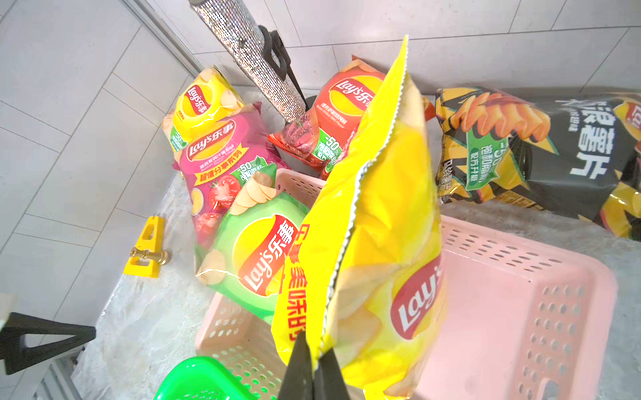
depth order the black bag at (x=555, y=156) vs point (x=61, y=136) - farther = point (x=61, y=136)
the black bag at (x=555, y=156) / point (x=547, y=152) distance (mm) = 6
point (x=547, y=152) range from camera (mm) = 204
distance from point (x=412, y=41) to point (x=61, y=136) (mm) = 648
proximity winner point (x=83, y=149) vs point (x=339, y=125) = point (x=339, y=125)
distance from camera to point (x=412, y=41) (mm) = 315
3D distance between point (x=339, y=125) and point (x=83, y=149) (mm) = 541
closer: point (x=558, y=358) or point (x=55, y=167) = point (x=558, y=358)
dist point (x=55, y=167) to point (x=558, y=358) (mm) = 775
